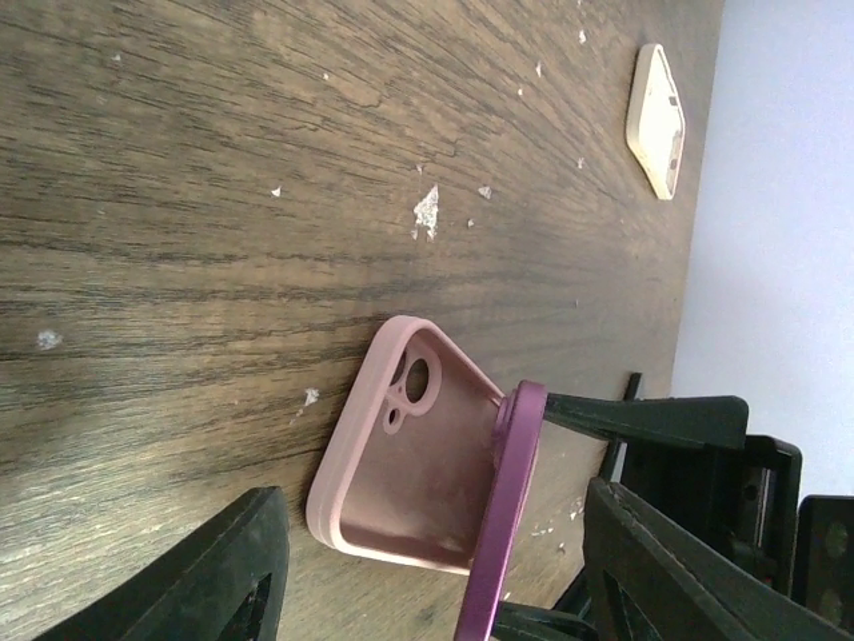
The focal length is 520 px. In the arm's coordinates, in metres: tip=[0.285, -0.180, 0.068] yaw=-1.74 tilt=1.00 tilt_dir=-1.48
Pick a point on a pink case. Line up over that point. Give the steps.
Pink case: pixel (402, 486)
Where the gripper would land: (228, 439)
Gap right in the image: about 0.065 m
Gap up in the image: about -0.043 m
Image right, in the arm's axes = (cos(yaw), sin(yaw)) = (cos(-1.74), sin(-1.74)) = (-0.168, -0.986)
Image up, in the arm's axes = (-sin(yaw), cos(yaw)) = (0.986, -0.168)
Move = gap right * image right + gap up * image up = 0.065 * (-0.168, -0.986) + (-0.043) * (0.986, -0.168) = (-0.053, -0.057) m
New position = tip + move = (0.285, -0.180) + (-0.053, -0.057) = (0.232, -0.237) m
Length of the move = sqrt((-0.053)^2 + (-0.057)^2) = 0.078 m
Lined up before moving (within 0.02 m)? 0.078 >= 0.02, so no
